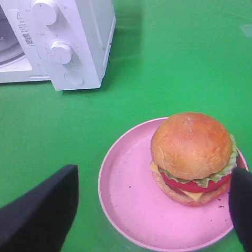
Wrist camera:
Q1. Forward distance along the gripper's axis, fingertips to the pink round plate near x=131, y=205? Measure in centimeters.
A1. Approx. 20.6 centimeters.

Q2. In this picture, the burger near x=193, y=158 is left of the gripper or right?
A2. Confirmed: right.

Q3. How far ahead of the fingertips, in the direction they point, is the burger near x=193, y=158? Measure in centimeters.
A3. Approximately 18.2 centimeters.

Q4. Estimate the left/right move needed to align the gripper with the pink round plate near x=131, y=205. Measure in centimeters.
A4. 3.3 centimeters to the left, approximately.

